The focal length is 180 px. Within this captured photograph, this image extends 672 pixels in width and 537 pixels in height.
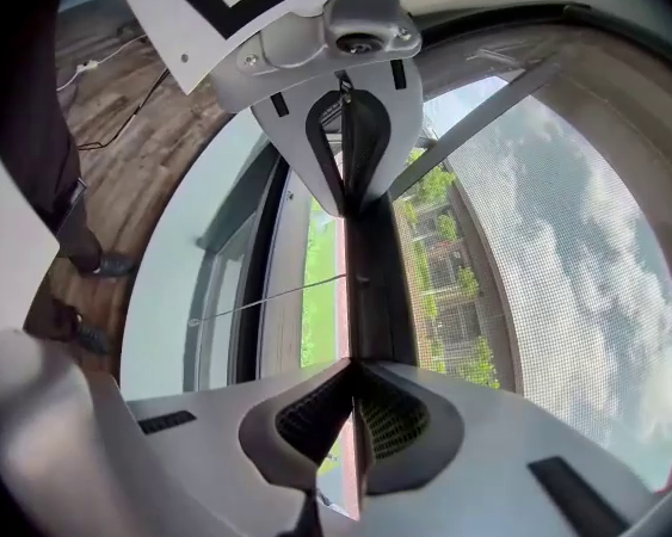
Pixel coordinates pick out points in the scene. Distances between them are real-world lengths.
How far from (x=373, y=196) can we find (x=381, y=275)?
0.192 ft

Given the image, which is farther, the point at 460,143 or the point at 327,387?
the point at 460,143

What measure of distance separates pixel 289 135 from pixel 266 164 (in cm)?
48.1

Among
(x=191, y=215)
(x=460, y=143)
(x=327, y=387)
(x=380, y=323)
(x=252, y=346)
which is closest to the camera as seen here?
(x=327, y=387)

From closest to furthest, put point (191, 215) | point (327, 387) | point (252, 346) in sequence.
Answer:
point (327, 387)
point (252, 346)
point (191, 215)

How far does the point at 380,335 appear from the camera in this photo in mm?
110

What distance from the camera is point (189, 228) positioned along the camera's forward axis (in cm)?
87.5

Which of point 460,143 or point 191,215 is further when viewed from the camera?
point 191,215

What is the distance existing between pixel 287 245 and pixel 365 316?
26.5 centimetres

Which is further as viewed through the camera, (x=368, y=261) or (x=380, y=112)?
(x=368, y=261)

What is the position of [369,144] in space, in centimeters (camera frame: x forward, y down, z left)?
(10.4, -8.2, -2.1)

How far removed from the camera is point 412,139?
8.9cm

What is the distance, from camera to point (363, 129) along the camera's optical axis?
0.325ft

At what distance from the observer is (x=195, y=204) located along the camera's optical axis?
0.92 metres

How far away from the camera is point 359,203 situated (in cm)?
13.5

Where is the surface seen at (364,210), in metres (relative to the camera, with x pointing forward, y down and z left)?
(0.140, -0.047, -0.023)

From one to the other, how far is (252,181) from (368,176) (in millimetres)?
560

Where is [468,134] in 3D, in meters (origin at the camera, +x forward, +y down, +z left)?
(0.298, -0.319, -0.303)

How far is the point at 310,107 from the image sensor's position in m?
0.07

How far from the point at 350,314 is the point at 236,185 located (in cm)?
65.0

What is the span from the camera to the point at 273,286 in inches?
11.34

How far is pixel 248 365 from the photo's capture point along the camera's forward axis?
0.22 m

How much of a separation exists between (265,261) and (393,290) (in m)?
0.23
